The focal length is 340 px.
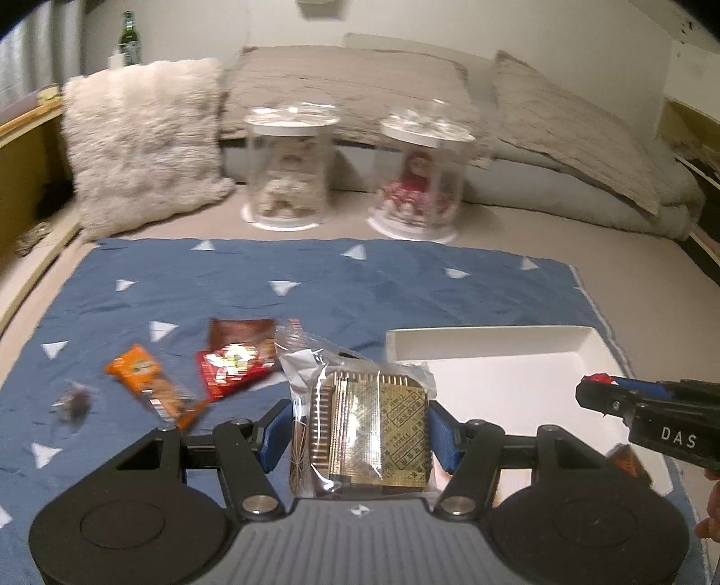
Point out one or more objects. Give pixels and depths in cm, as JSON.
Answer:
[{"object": "fluffy pillow", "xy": [144, 149], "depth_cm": 46.5}]

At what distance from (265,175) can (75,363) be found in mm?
477

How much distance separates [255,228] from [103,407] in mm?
447

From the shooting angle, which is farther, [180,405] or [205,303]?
[205,303]

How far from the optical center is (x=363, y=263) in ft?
1.717

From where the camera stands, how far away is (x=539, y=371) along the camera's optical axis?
1.325ft

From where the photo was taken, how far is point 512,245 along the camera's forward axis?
67.6 centimetres

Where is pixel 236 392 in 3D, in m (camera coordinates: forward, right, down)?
(0.353, -0.138, 0.071)

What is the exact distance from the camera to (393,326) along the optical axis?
17.08 inches

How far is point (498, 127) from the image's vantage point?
0.753 metres

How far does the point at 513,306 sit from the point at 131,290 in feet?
1.925

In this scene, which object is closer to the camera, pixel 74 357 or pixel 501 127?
pixel 74 357

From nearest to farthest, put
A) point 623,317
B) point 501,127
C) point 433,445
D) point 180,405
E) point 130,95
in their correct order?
point 433,445, point 180,405, point 130,95, point 623,317, point 501,127

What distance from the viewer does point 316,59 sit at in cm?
69.1

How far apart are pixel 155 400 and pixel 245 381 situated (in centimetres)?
10.4

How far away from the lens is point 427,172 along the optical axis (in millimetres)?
567

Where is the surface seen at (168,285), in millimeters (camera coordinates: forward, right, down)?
(439, -285, -64)

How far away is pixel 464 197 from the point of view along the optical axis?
2.596 ft
